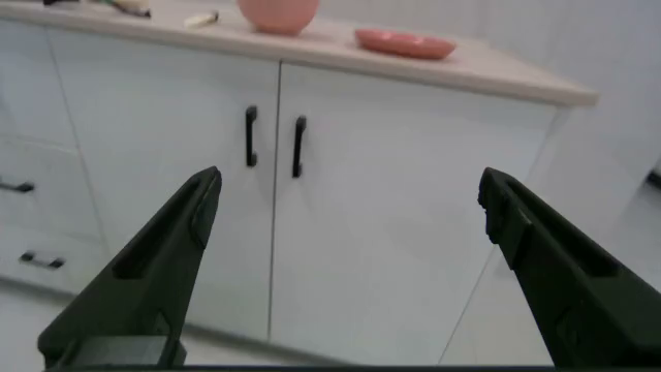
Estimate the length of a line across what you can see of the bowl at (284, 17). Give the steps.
True size ≈ 10.9 cm
Edge pixels: (245, 17), (313, 17)
Size in the image = 313 − 245 = 68 px
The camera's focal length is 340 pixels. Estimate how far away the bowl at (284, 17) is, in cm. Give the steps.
Distance = focal length × true size / size in the image = 340 × 10.9 / 68 = 54.5 cm
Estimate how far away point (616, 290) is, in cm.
7.0
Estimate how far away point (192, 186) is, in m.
0.11
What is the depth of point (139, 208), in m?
0.67
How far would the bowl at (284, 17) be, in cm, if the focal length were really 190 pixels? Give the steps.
Distance = focal length × true size / size in the image = 190 × 10.9 / 68 = 30.5 cm
